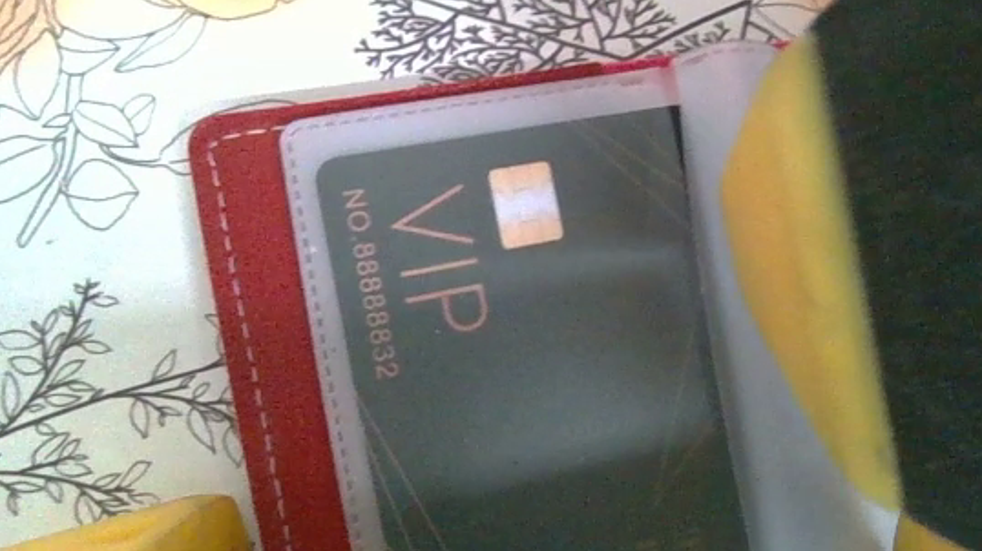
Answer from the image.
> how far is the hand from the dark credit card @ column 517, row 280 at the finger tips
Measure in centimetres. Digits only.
3.4
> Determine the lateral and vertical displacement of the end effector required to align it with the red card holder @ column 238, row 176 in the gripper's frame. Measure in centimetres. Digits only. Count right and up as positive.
(-4.7, 4.2)
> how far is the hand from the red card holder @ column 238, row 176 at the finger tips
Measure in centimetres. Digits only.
6.6
